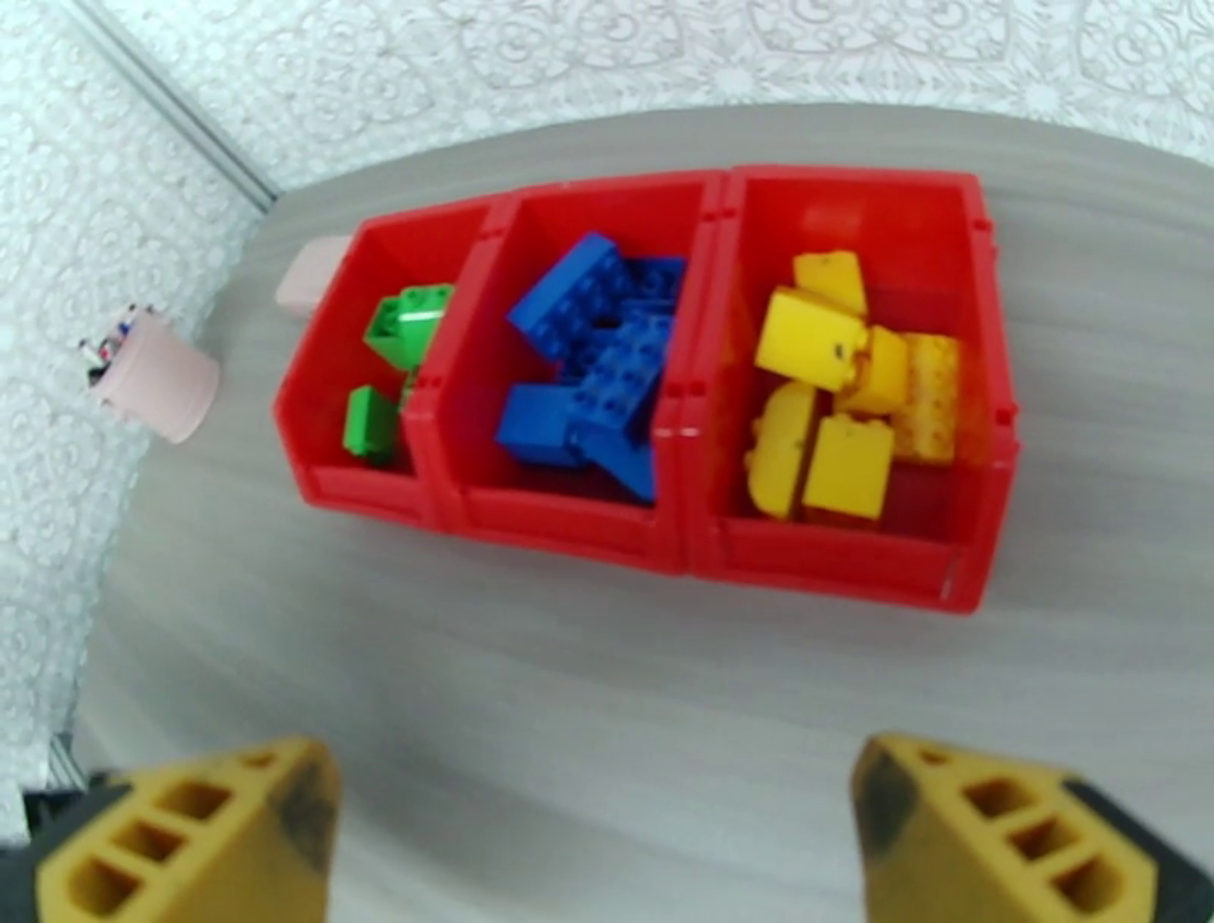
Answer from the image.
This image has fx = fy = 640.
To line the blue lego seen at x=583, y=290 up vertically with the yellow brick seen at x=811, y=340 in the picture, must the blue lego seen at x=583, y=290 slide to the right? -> Yes
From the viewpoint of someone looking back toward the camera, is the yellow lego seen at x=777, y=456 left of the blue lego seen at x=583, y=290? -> Yes
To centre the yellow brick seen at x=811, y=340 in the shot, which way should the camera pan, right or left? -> Right
